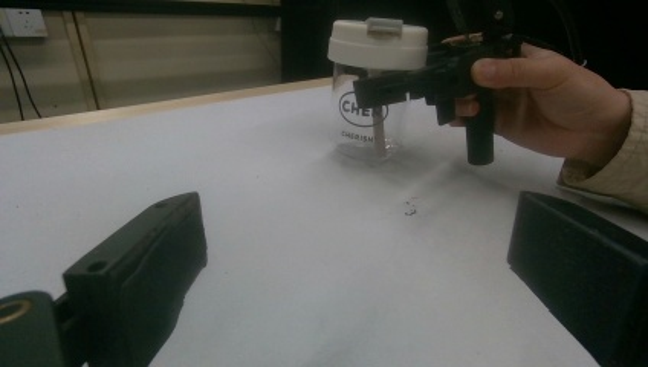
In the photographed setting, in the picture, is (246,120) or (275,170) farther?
(246,120)

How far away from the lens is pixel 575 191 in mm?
311

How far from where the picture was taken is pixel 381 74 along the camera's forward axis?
0.849ft

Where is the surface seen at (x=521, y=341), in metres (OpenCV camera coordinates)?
(0.102, 0.082, 0.170)

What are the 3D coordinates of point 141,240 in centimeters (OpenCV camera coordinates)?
(-3.6, 1.1, 6.6)

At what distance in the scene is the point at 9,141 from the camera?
0.30 metres

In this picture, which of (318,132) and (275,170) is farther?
(318,132)

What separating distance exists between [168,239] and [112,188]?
0.722 feet

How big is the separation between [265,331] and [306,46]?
1554 mm

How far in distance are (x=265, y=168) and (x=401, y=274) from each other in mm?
155

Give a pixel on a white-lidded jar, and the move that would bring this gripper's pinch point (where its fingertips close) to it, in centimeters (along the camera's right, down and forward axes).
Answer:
(370, 115), offset (2.9, -6.4, 16.3)

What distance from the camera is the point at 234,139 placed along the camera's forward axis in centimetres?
34.7

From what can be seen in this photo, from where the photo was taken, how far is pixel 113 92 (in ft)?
4.45

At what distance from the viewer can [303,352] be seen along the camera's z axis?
15.4 cm

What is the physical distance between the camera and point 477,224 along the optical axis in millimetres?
257

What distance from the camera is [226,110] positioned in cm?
41.8

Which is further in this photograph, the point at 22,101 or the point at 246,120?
the point at 22,101

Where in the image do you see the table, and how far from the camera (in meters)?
(230, 190), 0.265 meters

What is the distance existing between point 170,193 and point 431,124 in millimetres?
335
